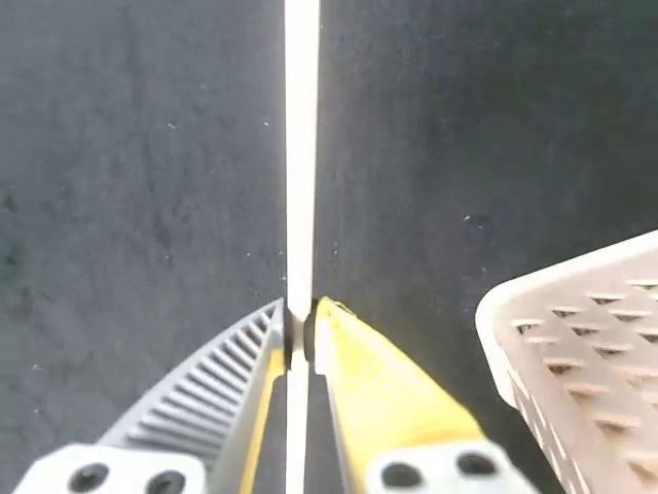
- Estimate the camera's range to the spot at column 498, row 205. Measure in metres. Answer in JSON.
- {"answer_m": 0.20}
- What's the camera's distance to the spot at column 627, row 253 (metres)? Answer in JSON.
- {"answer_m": 0.21}
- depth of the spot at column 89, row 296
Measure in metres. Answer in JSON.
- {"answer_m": 0.22}
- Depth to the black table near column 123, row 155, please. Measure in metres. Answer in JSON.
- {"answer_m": 0.20}
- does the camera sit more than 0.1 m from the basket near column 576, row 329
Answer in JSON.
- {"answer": true}
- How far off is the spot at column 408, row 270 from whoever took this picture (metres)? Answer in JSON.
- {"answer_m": 0.21}
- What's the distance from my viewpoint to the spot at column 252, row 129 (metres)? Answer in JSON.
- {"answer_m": 0.19}
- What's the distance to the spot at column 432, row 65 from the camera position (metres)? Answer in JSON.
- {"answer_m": 0.18}
